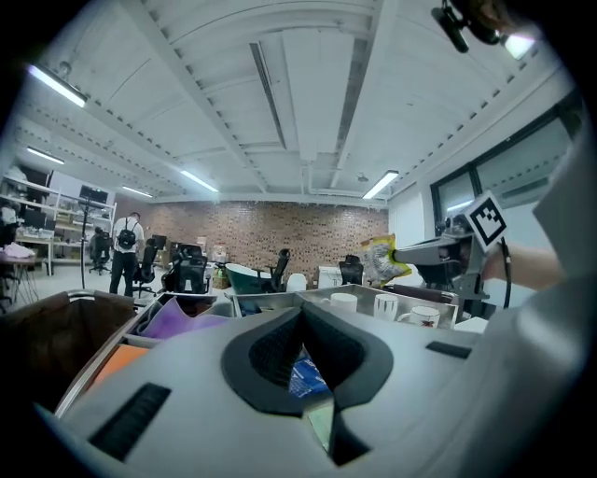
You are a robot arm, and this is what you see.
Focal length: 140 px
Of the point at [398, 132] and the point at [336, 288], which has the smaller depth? The point at [336, 288].
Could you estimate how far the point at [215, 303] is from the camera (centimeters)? Somewhere near 28 centimetres.
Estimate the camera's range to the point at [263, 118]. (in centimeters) Looks like 152 centimetres.
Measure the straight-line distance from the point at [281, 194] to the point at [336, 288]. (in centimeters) Estimated: 334 centimetres.
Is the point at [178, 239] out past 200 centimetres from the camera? Yes
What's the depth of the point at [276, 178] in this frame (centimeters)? Close to 329 centimetres.
